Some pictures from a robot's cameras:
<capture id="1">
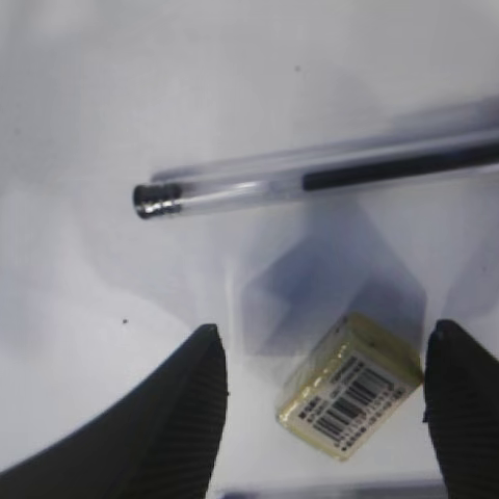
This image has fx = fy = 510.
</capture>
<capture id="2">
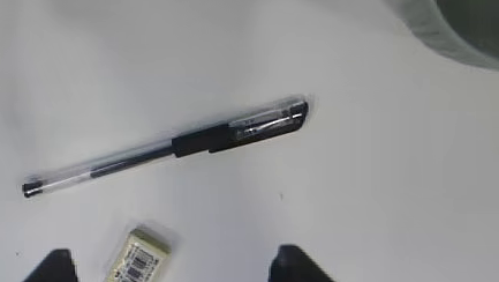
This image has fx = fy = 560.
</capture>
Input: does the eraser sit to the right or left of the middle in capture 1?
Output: Right
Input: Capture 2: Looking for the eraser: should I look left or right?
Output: Left
